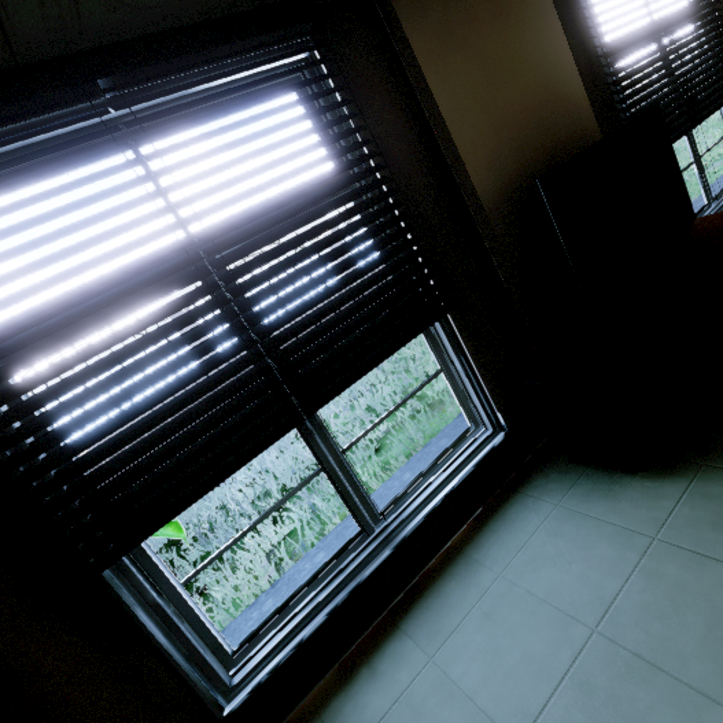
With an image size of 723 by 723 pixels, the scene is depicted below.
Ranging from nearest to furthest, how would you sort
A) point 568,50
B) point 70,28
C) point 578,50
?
1. point 70,28
2. point 568,50
3. point 578,50

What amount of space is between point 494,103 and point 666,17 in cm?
237

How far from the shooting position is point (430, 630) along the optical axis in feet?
6.89

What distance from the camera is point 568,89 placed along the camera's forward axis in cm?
284

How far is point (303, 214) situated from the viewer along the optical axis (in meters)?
2.09

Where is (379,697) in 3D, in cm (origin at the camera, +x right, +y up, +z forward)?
(8, -145, 195)

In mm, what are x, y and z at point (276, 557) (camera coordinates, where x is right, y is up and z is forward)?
(-718, -1663, 3820)

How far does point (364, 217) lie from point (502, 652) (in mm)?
2056

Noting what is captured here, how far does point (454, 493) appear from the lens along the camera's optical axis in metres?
2.53

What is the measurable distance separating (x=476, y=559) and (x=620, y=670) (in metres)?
0.82

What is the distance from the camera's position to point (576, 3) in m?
3.03

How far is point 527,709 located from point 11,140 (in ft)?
8.96

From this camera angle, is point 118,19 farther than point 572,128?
No

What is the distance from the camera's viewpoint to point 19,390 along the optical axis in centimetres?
158

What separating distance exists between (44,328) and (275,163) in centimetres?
114

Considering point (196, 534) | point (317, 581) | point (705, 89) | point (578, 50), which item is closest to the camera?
point (317, 581)

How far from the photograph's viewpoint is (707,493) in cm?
196

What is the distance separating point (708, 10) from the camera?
3874 millimetres

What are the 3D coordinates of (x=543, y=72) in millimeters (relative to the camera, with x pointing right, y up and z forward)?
(1178, 1867, 2728)

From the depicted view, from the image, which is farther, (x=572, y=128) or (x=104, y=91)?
(x=572, y=128)

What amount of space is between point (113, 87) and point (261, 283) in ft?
3.02

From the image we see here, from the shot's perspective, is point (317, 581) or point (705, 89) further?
point (705, 89)

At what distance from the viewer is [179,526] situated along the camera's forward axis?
455 cm
